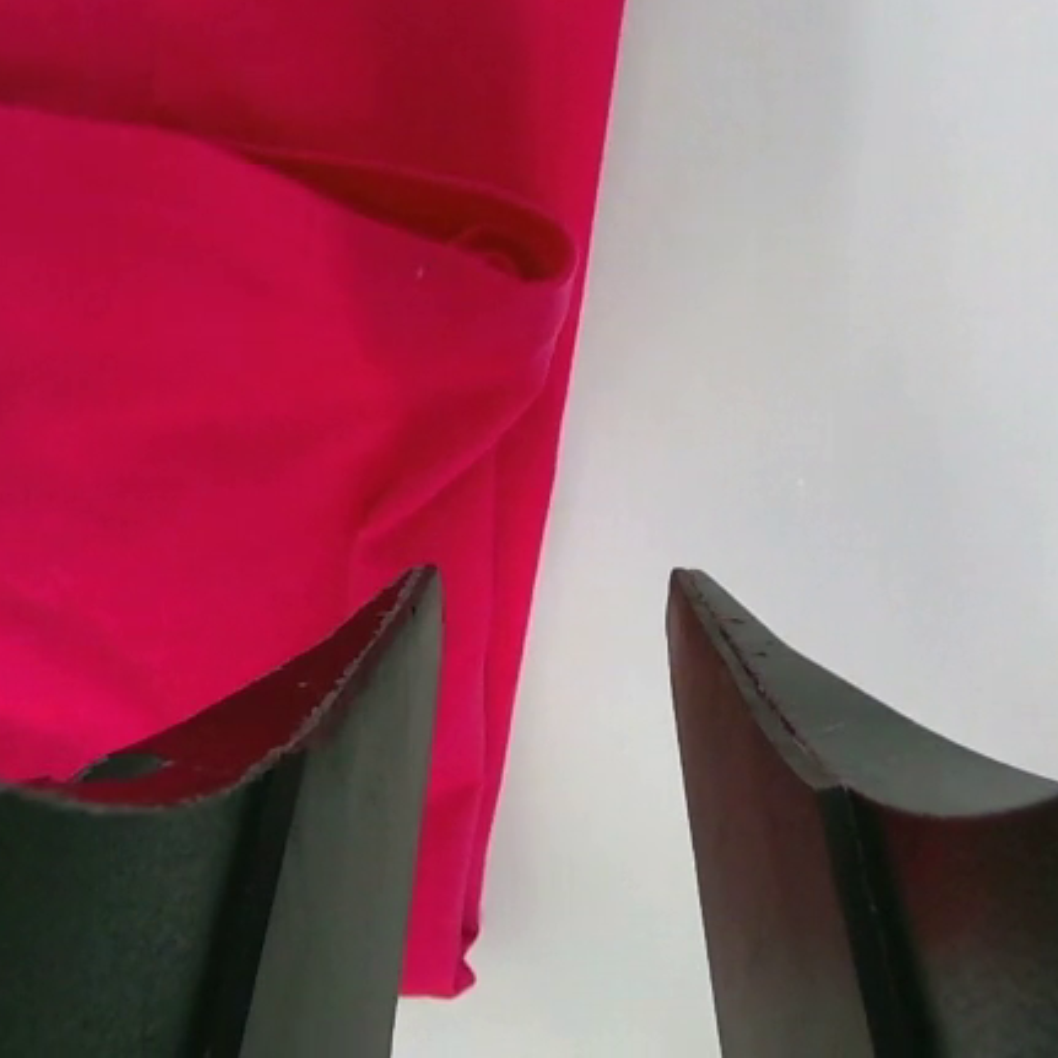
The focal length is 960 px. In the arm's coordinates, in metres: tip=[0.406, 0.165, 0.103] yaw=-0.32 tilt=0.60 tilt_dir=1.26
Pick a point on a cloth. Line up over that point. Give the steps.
Cloth: pixel (182, 187)
Where the gripper would land: (558, 450)
Gap right in the image: about -0.074 m
Gap up in the image: about 0.060 m
Image right, in the arm's axes = (cos(yaw), sin(yaw)) = (cos(-0.32), sin(-0.32)) = (0.949, -0.315)
Image up, in the arm's axes = (-sin(yaw), cos(yaw)) = (0.315, 0.949)
Move = gap right * image right + gap up * image up = -0.074 * (0.949, -0.315) + 0.060 * (0.315, 0.949) = (-0.051, 0.080) m
New position = tip + move = (0.406, 0.165) + (-0.051, 0.080) = (0.355, 0.245) m
Distance to move = sqrt((-0.051)^2 + 0.080^2) = 0.095 m
Lined up to begin with (within 0.02 m)? 0.095 >= 0.02, so no
